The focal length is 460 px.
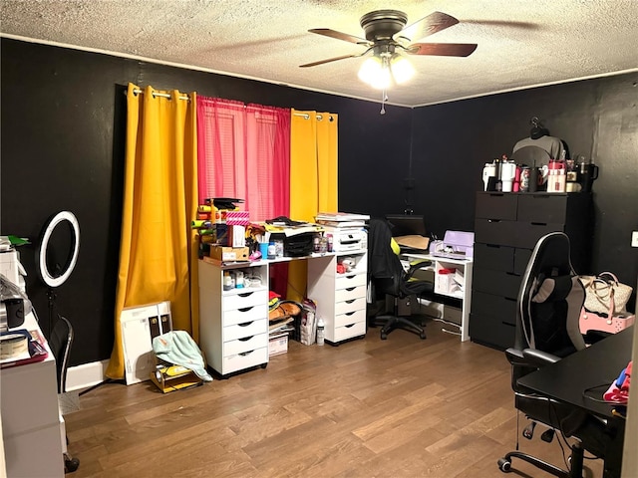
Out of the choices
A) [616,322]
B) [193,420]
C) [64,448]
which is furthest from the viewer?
[616,322]

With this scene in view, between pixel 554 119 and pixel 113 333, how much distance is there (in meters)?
3.94

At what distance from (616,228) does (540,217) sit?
607 mm

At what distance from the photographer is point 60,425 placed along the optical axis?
5.61 ft

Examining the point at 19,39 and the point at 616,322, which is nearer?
the point at 19,39

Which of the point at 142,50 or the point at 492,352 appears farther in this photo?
the point at 492,352

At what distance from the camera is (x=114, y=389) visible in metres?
3.15

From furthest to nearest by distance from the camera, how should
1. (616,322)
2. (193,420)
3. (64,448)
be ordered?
(616,322)
(193,420)
(64,448)

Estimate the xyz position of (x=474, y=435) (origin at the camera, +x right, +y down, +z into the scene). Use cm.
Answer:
(88, 111, 263)

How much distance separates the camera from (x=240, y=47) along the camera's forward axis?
2973mm

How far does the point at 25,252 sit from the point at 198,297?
3.89 ft

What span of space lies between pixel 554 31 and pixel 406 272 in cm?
234

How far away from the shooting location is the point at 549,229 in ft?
11.7

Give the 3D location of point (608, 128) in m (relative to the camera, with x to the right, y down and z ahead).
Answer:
(2.28, -0.87, 3.66)

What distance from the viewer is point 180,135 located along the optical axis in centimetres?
337

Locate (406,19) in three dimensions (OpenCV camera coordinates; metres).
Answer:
(0.45, -1.13, 2.39)

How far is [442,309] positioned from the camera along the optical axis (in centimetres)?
473

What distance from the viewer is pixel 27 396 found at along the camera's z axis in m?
1.60

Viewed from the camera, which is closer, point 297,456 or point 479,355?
point 297,456

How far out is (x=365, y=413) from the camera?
9.38 feet

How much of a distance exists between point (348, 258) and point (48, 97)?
8.28ft

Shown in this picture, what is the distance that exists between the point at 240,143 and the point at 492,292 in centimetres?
245

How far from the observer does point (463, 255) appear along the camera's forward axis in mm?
4344
